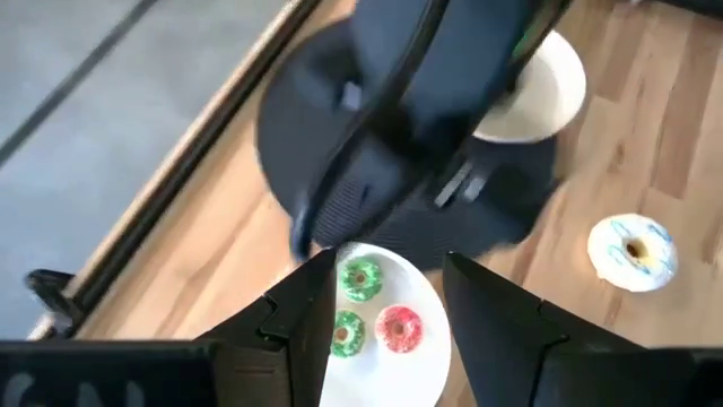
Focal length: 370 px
Query: From fingertips to the black frame rail, what's the distance? Answer in a sentence.
Result: The gap between the jaw tips and the black frame rail is about 42.6 cm.
Query: From fingertips to the small green donut at pixel (347, 343), what's the distance? Answer in a sentence.
Result: The gap between the jaw tips and the small green donut at pixel (347, 343) is about 28.1 cm.
Query: From fingertips to the pink donut at pixel (398, 327), what's the distance? Answer in a sentence.
Result: The gap between the jaw tips and the pink donut at pixel (398, 327) is about 28.2 cm.
